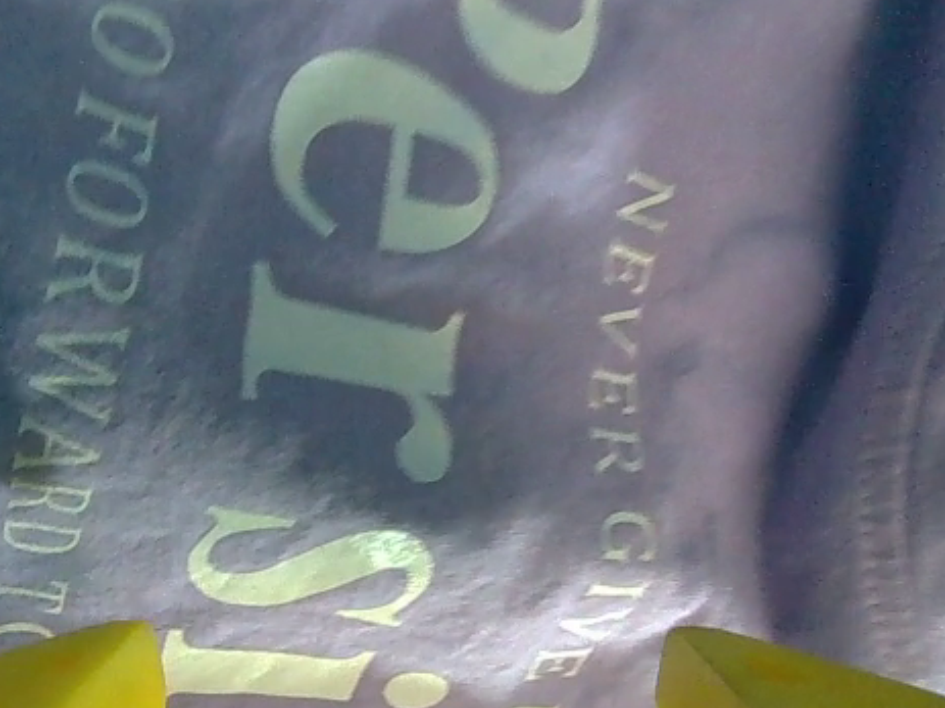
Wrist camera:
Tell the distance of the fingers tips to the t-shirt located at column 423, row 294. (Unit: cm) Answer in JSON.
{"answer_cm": 4.8}
